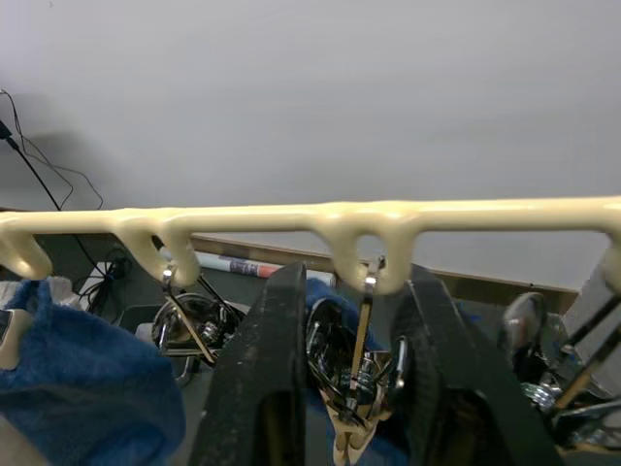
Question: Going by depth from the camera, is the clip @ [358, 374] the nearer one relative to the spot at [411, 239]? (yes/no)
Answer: no

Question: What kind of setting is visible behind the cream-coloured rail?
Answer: The setting is indoors, with a plain, pale wall behind the rail.

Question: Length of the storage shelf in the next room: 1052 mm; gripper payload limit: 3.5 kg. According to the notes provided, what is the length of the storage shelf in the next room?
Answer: The storage shelf in the next room is 1052 mm long.

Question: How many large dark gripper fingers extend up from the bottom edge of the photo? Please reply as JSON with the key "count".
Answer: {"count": 2}

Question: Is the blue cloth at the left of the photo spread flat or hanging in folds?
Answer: Hanging in folds

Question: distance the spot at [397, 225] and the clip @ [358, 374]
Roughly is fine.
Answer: Close to 0.05 m.

